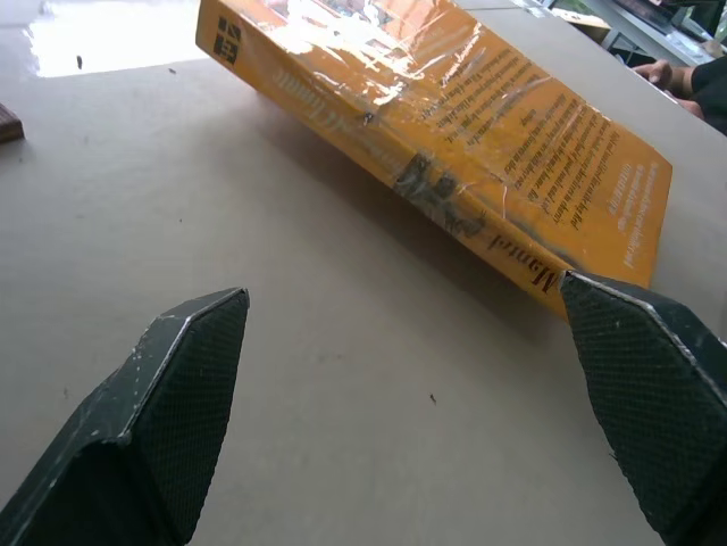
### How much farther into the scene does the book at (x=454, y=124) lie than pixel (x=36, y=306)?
Approximately 7.6 cm.

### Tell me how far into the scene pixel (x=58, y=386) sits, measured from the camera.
Approximately 11.7 cm.

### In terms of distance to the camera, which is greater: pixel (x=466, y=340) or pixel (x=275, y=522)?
Pixel (x=466, y=340).

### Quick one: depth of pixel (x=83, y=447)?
Approximately 5.5 cm.

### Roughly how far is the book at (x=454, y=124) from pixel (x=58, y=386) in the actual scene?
Approximately 17.9 cm.

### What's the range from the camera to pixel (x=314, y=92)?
Approximately 18.9 cm.

